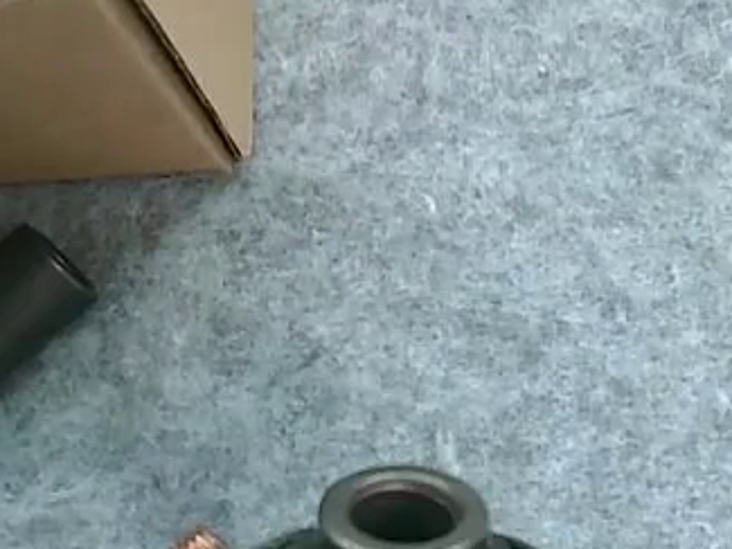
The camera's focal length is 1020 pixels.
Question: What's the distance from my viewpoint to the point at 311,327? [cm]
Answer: Roughly 18 centimeters from the viewpoint.

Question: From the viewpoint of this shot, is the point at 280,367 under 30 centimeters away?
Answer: yes

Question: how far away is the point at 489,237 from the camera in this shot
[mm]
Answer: 182 millimeters or so.

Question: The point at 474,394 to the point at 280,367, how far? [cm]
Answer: Close to 3 centimeters.

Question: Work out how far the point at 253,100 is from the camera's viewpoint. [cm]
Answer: About 20 centimeters from the camera.

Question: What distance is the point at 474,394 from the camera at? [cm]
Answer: The point at 474,394 sits about 17 centimeters away.

